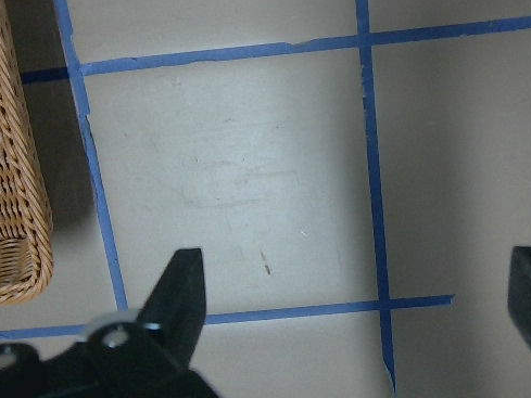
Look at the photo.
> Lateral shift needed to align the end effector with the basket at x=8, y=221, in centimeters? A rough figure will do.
Left 28 centimetres.
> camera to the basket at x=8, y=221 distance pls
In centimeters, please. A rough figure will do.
~43 centimetres.
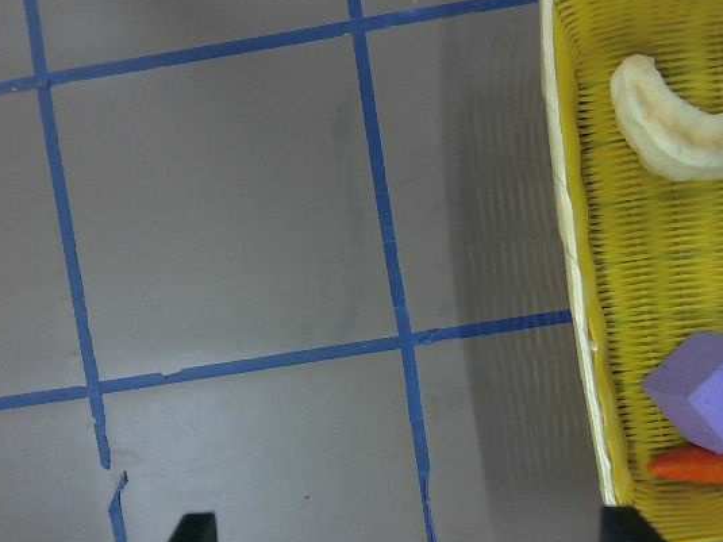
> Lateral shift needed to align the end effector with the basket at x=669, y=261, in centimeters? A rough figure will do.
Right 21 centimetres.
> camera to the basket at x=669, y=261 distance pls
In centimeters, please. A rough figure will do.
~46 centimetres.
